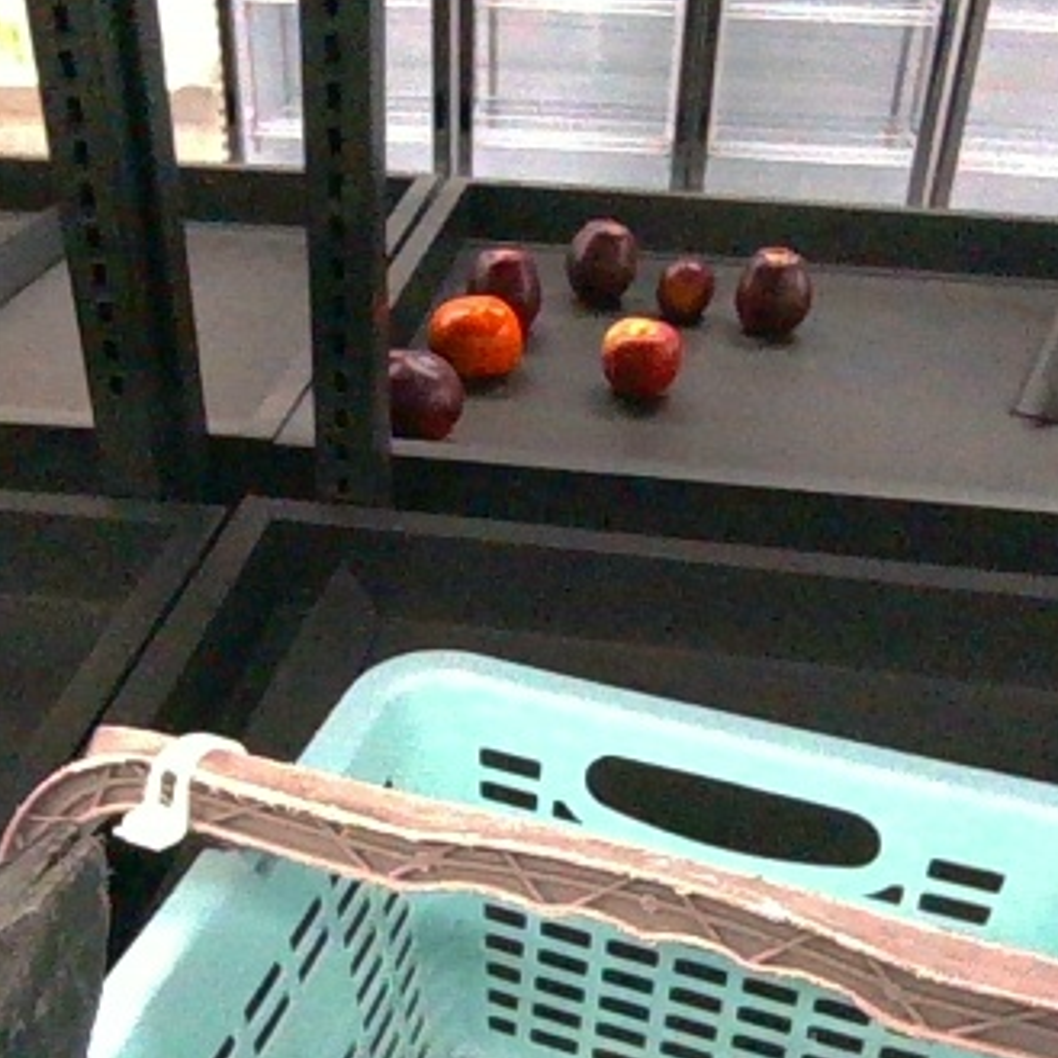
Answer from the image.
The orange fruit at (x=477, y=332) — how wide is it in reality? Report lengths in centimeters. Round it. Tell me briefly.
The orange fruit at (x=477, y=332) is approximately 9 centimeters in width.

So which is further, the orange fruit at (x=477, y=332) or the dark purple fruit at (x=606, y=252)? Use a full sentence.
As for the orange fruit at (x=477, y=332) and the dark purple fruit at (x=606, y=252), the farther away is the dark purple fruit.

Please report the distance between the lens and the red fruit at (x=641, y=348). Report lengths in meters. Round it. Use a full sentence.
Seen from the camera, the red fruit at (x=641, y=348) lies at a depth of 1.23 meters.

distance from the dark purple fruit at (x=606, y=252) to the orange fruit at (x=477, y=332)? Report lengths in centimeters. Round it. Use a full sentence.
Between the dark purple fruit at (x=606, y=252) and the orange fruit at (x=477, y=332), the distance is 30 centimeters.

